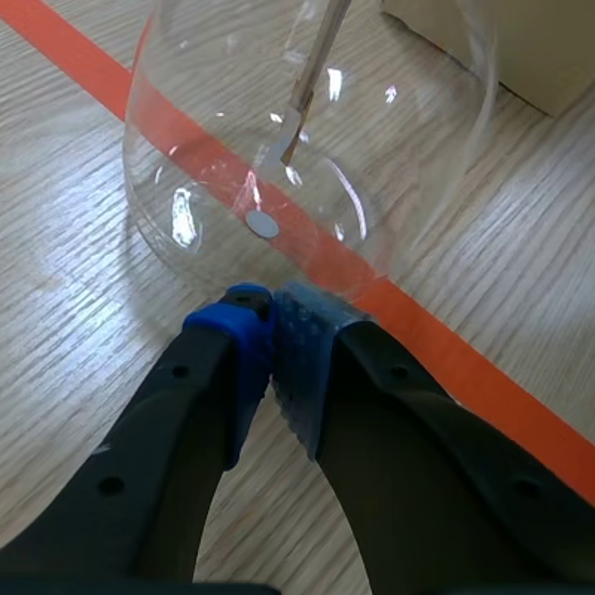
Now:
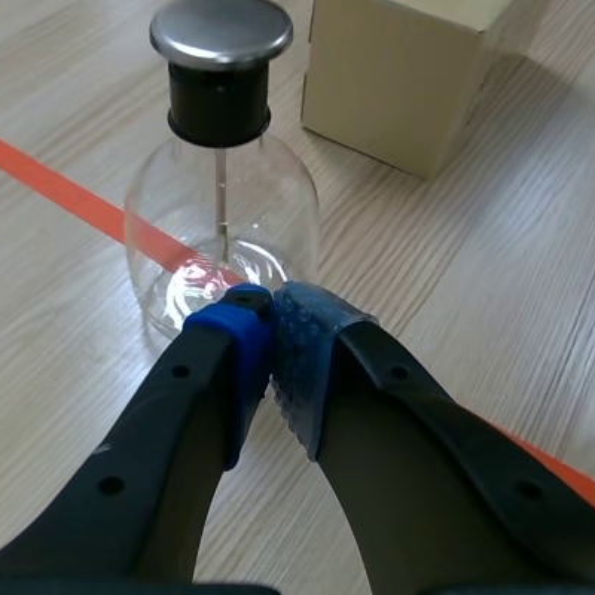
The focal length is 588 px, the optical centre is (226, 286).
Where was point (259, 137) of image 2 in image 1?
out of view
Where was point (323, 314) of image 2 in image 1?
on the gripper
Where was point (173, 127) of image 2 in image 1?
out of view
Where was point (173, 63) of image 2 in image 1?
out of view
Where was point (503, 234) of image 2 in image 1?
out of view
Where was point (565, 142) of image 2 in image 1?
out of view
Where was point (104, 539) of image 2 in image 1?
on the gripper
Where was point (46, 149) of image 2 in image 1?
out of view
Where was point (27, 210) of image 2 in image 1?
out of view
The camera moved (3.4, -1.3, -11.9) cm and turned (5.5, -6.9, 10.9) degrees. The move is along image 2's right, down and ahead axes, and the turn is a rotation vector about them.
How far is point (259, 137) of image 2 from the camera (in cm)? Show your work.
Same point in image 1: out of view, so can't triangulate
Depth ≈ 22.8 cm
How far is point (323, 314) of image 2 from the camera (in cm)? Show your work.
Same point in image 1: it moves with the camera, so can't triangulate
Depth ≈ 9.9 cm
